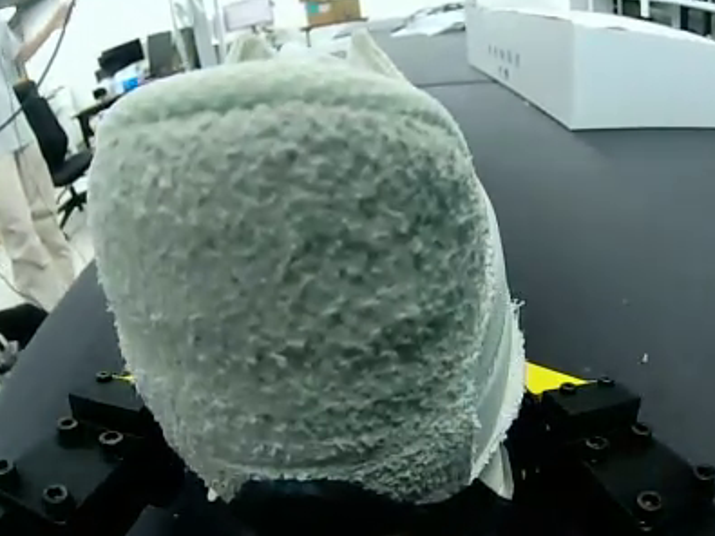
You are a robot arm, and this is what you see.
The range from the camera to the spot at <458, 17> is 111.7 centimeters.
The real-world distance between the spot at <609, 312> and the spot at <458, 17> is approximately 135.6 centimeters.
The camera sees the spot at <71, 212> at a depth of 214.8 centimeters.
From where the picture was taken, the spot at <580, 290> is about 15.3 centimeters away.
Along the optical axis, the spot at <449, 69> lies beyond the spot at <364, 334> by 50.5 centimeters.
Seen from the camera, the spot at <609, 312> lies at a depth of 14.0 centimeters.
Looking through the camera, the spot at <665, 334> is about 12.2 centimeters away.
